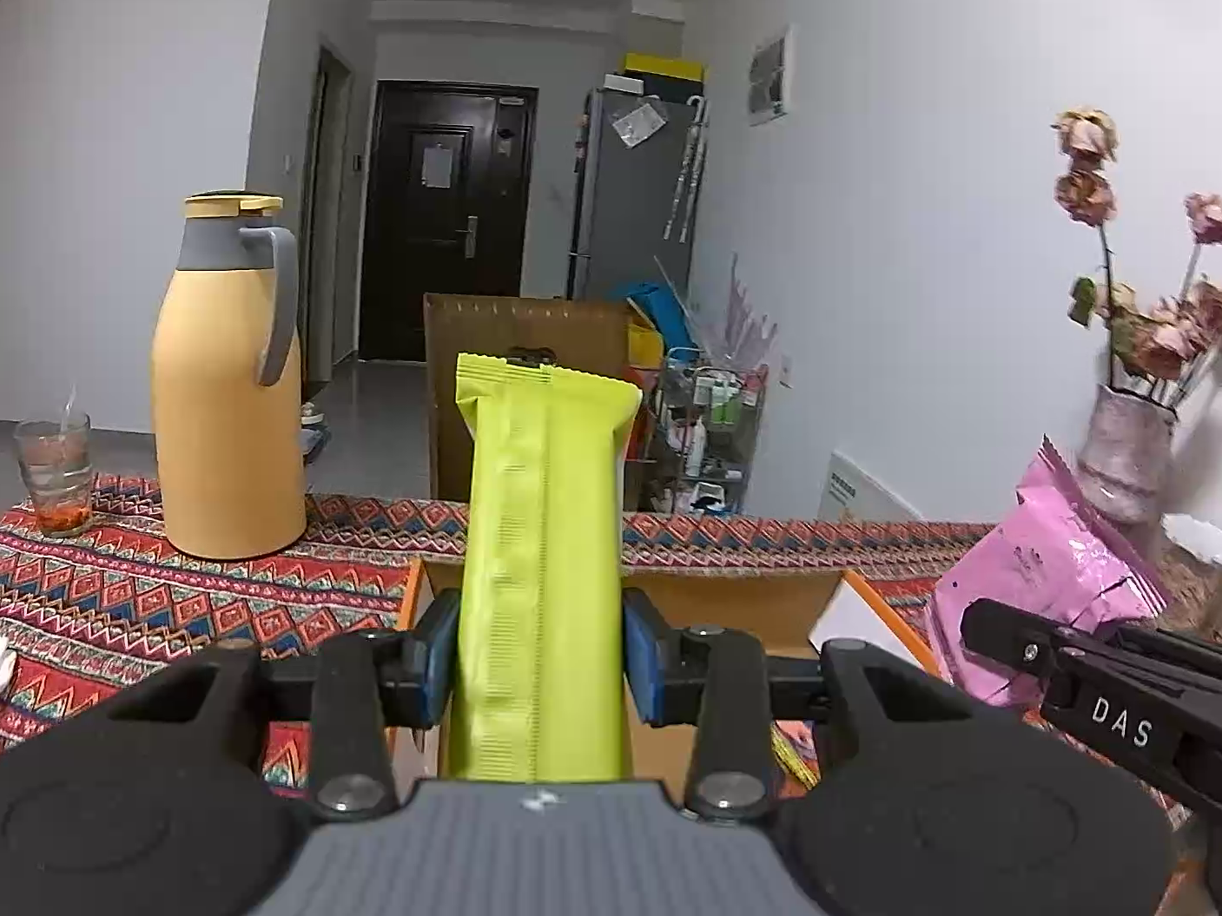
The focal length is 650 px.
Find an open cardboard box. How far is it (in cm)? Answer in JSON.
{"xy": [728, 602], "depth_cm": 45.6}
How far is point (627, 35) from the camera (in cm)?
326.2
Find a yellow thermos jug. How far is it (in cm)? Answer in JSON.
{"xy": [228, 385], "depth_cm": 47.6}
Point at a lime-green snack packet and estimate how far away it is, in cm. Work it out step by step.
Position in the image: (545, 542)
Endpoints: (463, 566), (620, 572)
Size in the image = sqrt((620 - 463)**2 + (572 - 566)**2) = 157 px
Actual size ~ 3.4 cm
Depth = focal length * actual size / size in the image = 650 * 3.4 / 157 = 14.1 cm
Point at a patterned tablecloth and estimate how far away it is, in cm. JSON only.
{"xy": [120, 585], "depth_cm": 44.6}
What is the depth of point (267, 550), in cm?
53.4
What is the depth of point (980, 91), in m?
0.940
